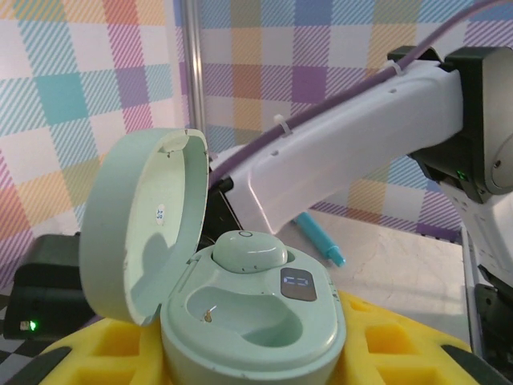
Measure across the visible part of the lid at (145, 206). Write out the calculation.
Actual span ≈ 3.7 cm
Opposite edges: (123, 320), (161, 129)
Apparent span = √((161 - 123)² + (320 - 129)²) = 195 px
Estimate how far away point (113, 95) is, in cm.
70.3
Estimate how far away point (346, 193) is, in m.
0.84
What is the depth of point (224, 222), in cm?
20.0
